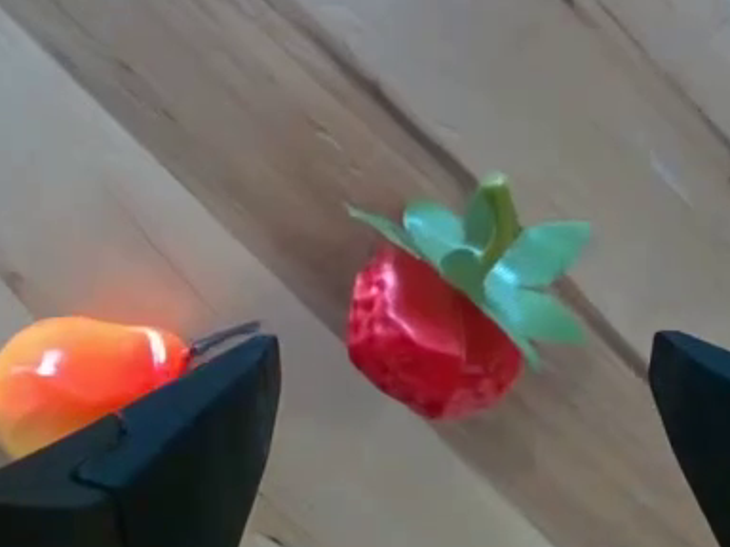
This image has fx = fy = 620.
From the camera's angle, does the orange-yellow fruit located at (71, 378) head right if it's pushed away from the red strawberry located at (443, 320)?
no

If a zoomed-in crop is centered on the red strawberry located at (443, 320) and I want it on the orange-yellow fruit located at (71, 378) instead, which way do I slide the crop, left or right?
left

